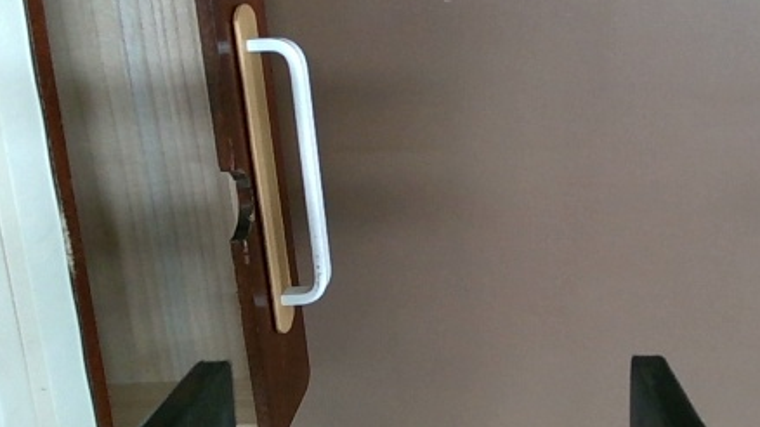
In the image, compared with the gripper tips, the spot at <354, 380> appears lower.
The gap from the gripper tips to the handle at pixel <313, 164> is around 26 centimeters.
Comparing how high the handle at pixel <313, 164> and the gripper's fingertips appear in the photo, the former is higher.
